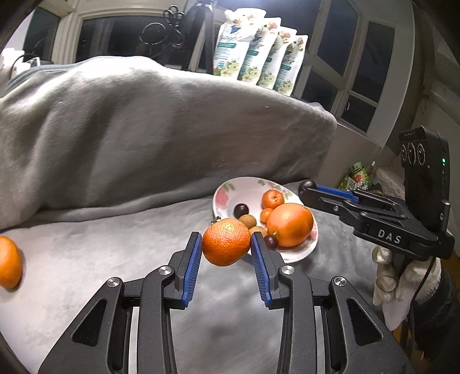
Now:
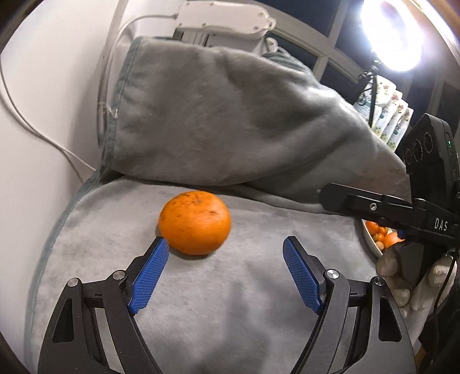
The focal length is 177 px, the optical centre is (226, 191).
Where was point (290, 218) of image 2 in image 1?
[88, 232]
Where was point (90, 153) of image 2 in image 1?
out of view
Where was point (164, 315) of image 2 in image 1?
out of view
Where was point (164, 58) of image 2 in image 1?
out of view
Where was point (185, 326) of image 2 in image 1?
out of view
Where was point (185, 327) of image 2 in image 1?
out of view
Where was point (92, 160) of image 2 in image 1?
out of view
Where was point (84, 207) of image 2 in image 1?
out of view
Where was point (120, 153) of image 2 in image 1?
out of view
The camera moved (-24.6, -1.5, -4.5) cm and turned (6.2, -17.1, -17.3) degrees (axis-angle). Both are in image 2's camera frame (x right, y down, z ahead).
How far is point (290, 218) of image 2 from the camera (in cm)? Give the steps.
Match in image 1: (88, 232)
Lens distortion: too large to triangulate
Depth by eye ≈ 27.2 cm
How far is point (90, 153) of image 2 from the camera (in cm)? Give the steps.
Match in image 1: out of view, so can't triangulate
Depth by eye ≈ 17.7 cm
